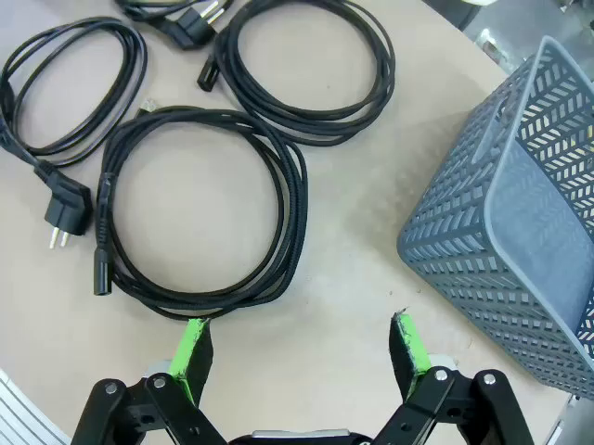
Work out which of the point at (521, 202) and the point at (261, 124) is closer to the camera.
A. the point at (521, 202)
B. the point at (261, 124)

B

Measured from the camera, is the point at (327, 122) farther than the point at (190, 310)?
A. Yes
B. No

A

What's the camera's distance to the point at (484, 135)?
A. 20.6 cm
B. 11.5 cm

A

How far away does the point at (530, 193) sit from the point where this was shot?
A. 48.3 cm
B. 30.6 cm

B

